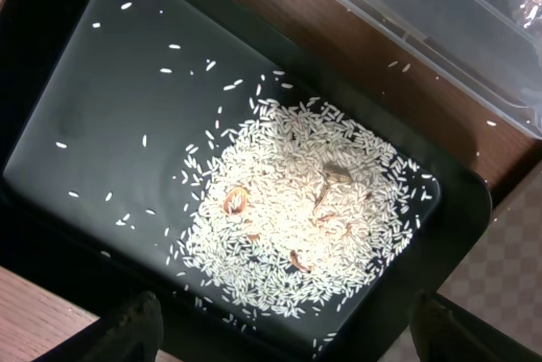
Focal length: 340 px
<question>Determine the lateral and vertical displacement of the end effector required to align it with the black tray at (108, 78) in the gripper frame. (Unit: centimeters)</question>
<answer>Move 10.5 cm to the left and 4.2 cm up.</answer>
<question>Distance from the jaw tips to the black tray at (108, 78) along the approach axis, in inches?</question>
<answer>Something like 5.5 in.</answer>
